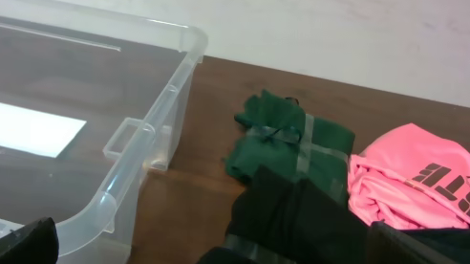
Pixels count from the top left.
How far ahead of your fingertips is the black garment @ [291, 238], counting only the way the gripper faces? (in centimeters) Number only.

10.9

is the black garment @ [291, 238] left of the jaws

No.

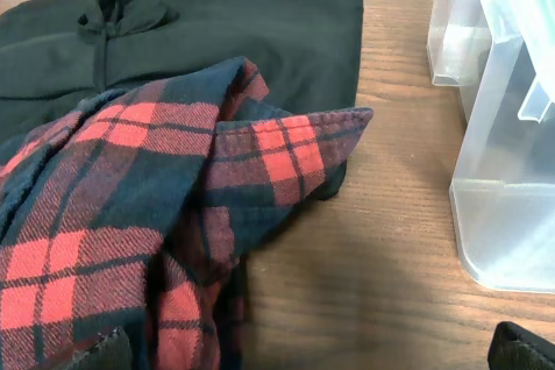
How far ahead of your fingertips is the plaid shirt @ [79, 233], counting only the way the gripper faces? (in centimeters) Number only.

3.2

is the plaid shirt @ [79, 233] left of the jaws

Yes.

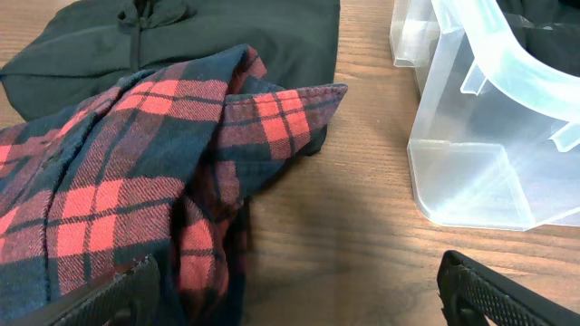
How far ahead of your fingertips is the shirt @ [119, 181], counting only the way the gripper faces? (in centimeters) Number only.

3.2

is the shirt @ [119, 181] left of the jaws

Yes.

